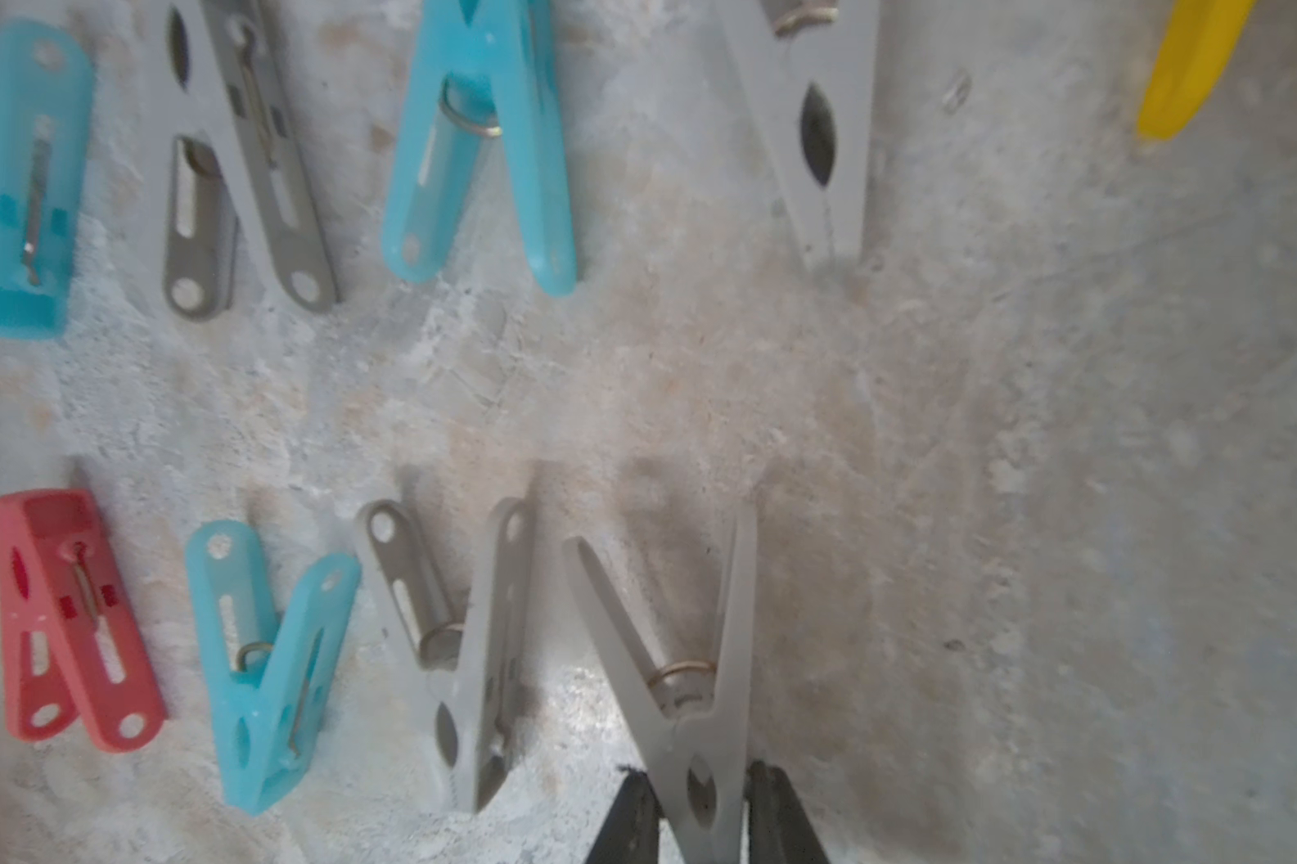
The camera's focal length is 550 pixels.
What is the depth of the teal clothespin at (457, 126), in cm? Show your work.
Physical span ≈ 2.5 cm
Edges: (400, 126), (560, 126)
Span in the image = 560 − 400 = 160 px
Distance = focal length × physical span ÷ span in the image = 550 × 2.5 ÷ 160 = 8.6 cm
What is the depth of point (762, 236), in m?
0.088
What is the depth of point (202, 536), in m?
0.109
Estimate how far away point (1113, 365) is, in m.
0.080
